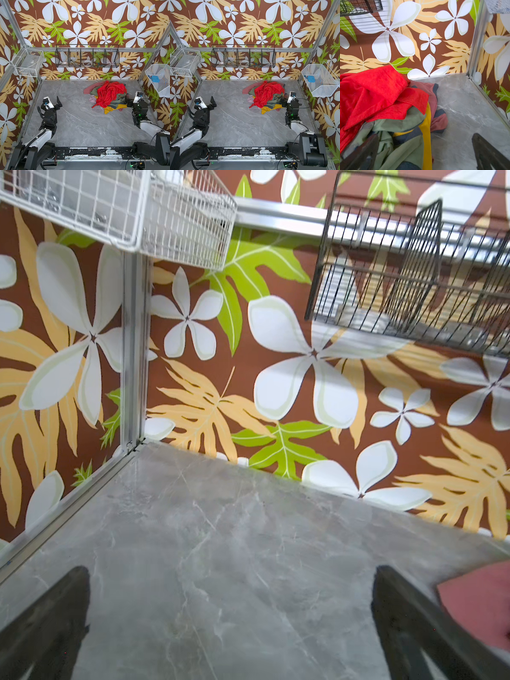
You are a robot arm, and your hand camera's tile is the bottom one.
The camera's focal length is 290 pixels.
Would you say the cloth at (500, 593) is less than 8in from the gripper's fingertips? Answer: No.
